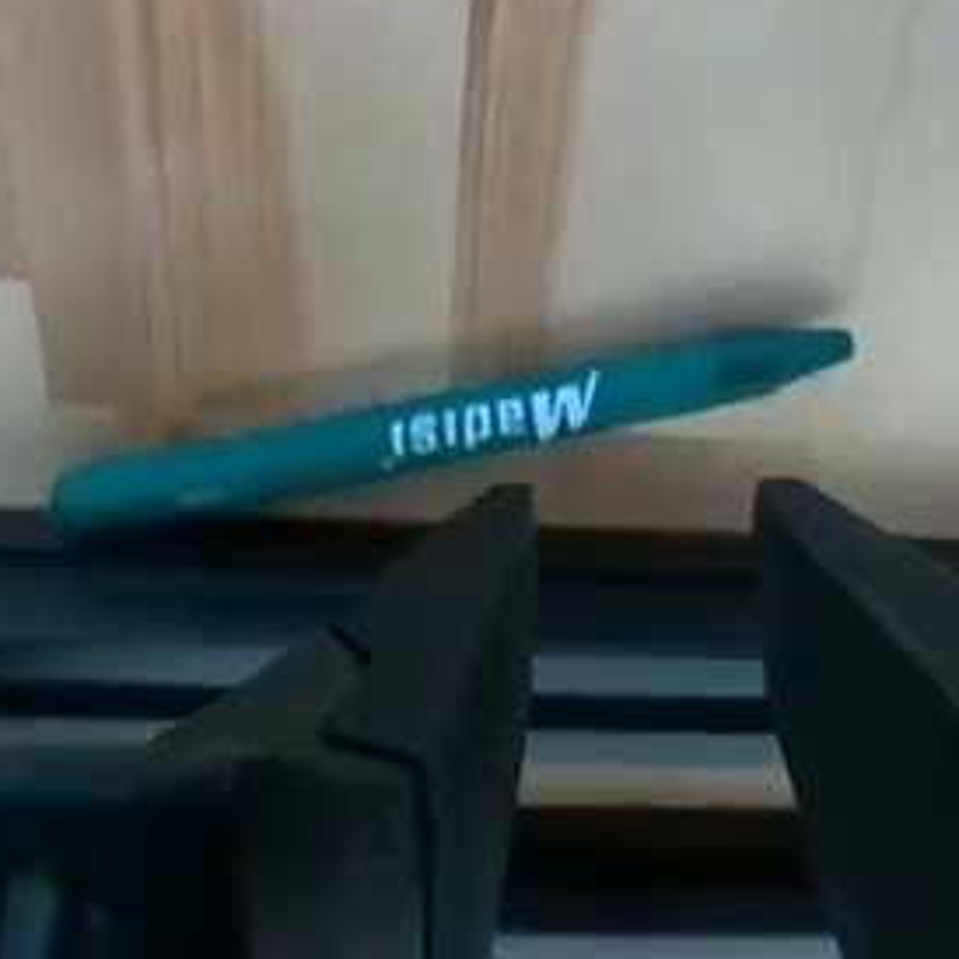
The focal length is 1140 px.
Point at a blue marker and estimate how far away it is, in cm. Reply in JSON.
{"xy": [348, 449], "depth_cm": 12.2}
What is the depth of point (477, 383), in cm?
12.3
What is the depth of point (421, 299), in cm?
12.3
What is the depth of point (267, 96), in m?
0.110
